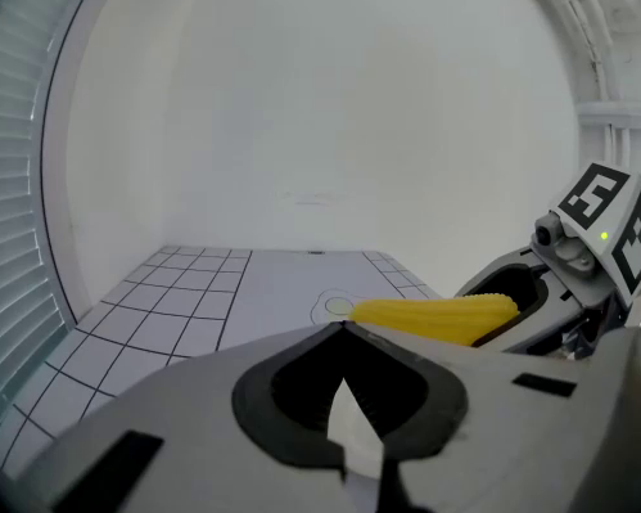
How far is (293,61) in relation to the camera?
316 millimetres

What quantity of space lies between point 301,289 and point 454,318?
0.251 m

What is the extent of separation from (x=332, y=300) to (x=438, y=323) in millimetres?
200

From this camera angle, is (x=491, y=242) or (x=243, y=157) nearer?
(x=243, y=157)

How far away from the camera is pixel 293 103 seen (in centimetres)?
36.0

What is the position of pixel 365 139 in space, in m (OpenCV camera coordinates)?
(0.110, -0.291, 0.420)

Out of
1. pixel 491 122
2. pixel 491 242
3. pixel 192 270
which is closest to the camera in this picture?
pixel 192 270

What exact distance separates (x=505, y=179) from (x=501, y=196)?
72 mm

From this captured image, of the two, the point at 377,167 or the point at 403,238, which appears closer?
the point at 377,167

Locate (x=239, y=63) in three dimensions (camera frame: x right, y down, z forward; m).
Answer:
(-0.196, -0.425, 0.298)

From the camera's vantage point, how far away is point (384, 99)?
0.384 meters

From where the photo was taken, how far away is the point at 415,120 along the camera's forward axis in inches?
16.33

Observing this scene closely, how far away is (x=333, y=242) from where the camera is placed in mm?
510

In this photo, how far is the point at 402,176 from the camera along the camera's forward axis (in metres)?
0.473

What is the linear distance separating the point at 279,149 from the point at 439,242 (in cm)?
56.2

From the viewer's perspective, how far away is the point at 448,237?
57.5 centimetres

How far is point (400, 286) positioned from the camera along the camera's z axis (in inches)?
15.19

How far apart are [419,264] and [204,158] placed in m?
0.675

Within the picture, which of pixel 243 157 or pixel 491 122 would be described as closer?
pixel 243 157

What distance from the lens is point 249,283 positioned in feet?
1.123

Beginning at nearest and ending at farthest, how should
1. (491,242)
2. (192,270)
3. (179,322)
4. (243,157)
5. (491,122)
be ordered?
(179,322) < (192,270) < (243,157) < (491,122) < (491,242)

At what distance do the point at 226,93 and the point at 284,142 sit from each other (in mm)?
179

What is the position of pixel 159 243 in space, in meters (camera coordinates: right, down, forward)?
(-0.381, -0.020, 0.393)
